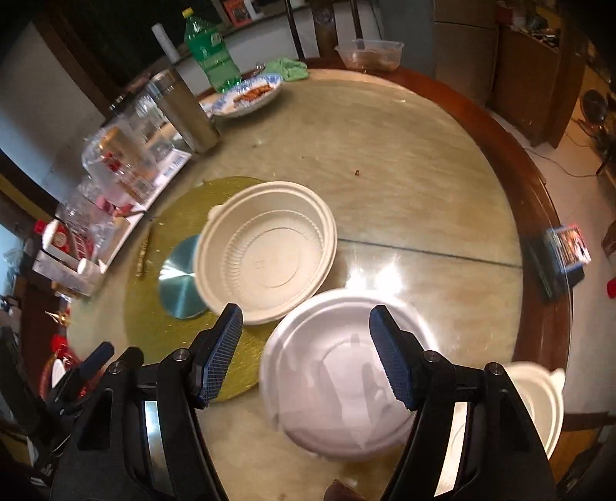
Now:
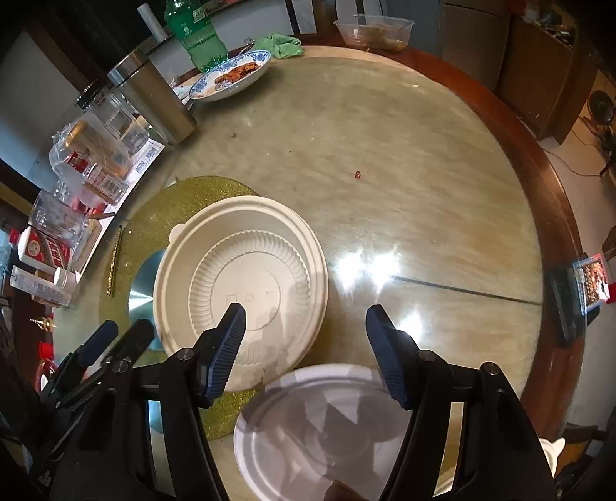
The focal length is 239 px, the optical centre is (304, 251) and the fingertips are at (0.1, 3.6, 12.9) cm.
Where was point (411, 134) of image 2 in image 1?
[401, 140]
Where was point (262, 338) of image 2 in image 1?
[283, 291]
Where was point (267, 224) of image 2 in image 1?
[292, 204]
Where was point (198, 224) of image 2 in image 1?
[233, 205]
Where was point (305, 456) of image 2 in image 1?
[318, 387]
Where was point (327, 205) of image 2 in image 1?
[334, 196]
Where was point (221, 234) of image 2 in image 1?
[251, 214]
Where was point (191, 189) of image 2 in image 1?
[220, 186]
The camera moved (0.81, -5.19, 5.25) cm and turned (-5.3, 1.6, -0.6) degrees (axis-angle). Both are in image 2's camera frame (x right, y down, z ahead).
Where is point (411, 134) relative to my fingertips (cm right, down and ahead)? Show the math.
Same point in image 1: (401, 140)
Lens distortion: large, but it has little effect on this depth
Corrected for the turn = (401, 140) rotated by (5.3, -1.6, 0.6) degrees = (399, 114)
Parallax in y = 114 - 134 = -20 px
Pixels from centre = 114 - 251 = -137 px
Depth = (focal length * move down - pixels from centre * move ahead) / parallax = (239 * (-5.19) - (-137) * 5.25) / (-20) = (-1240.41 - (-719.25)) / (-20) = -521.16 / (-20) = 26.1 cm
Right of the camera: about 13.9 cm
Down from the camera: about -15.2 cm
From the fingertips = (right, down, depth) - fingertips = (13.9, -15.2, 26.1) - (0.1, 3.6, 12.9) = (13.8, -18.8, 13.2) cm
Between the fingers? no
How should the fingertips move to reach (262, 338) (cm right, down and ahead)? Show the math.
Same point in image 1: (283, 291)
Lens distortion: small
Corrected for the turn = (283, 291) rotated by (5.3, -1.6, 0.6) degrees = (276, 268)
Parallax in y = 268 - 338 = -70 px
Pixels from centre = 268 - 251 = 17 px
Depth = (focal length * move down - pixels from centre * move ahead) / parallax = (239 * (-5.19) - 17 * 5.25) / (-70) = (-1240.41 - 89.25) / (-70) = -1329.66 / (-70) = 19.0 cm
Right of the camera: about -3.6 cm
Down from the camera: about 7.4 cm
From the fingertips = (right, down, depth) - fingertips = (-3.6, 7.4, 19.0) - (0.1, 3.6, 12.9) = (-3.7, 3.8, 6.1) cm
Between the fingers? no
